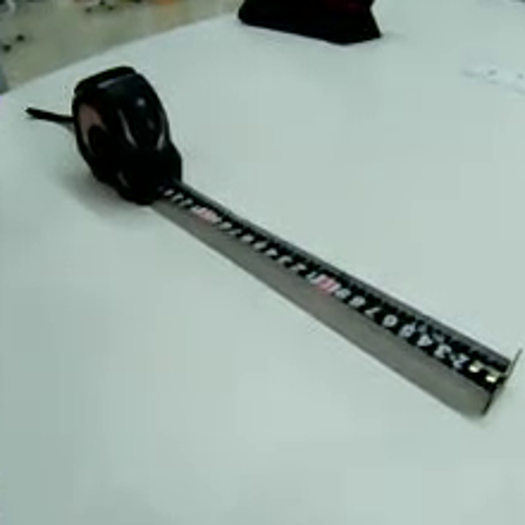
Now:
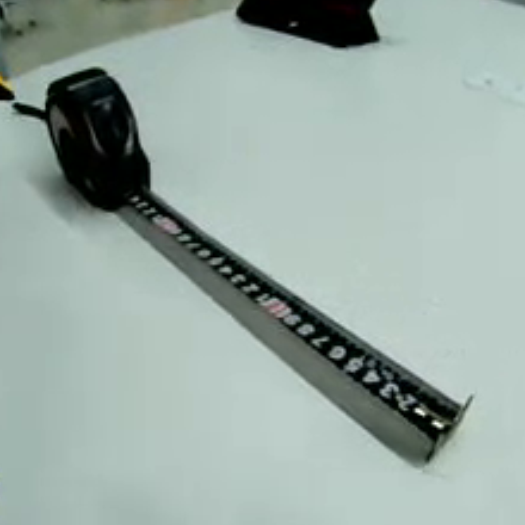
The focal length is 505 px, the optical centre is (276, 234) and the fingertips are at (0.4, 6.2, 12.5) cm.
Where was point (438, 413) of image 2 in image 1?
[491, 368]
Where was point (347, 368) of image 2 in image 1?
[401, 334]
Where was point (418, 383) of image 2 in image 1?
[469, 342]
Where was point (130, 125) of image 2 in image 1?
[162, 119]
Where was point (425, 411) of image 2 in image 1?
[479, 367]
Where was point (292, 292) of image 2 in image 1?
[338, 269]
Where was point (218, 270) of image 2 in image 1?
[263, 253]
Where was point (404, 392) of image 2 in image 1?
[457, 352]
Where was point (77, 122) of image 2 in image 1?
[110, 118]
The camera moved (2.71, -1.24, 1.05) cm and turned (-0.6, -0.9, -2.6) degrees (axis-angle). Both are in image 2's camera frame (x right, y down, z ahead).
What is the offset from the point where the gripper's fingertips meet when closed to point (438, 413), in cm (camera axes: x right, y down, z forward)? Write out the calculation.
In image 1: (491, 368)
Lens distortion: too large to triangulate
Depth ≈ 19.0 cm
Right of the camera ≈ 6.6 cm
Down from the camera ≈ 7.3 cm
Offset = (right, down, depth) - fingertips = (6.6, 7.3, 19.0) - (0.4, 6.2, 12.5) = (6.2, 1.1, 6.5) cm
Is that point where the fingertips would close? no
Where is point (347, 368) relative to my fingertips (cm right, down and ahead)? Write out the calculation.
In image 1: (401, 334)
Lens distortion: small
Without the rotation = (401, 334) rotated by (0.6, 0.9, 2.6) degrees = (405, 335)
Parallax in x = 405 - 347 = 58 px
Pixels from centre = 405 - 276 = 129 px
Depth = (focal length · move right - pixels from centre · move ahead) / parallax = (505 · 2.71 - 129 · 1.05) / 58 = (1368.55 - 135.45) / 58 = 1233.1 / 58 = 21.3 cm
Right of the camera ≈ 3.1 cm
Down from the camera ≈ 5.9 cm
Offset = (right, down, depth) - fingertips = (3.1, 5.9, 21.3) - (0.4, 6.2, 12.5) = (2.7, -0.3, 8.8) cm
Is that point where the fingertips would close? no
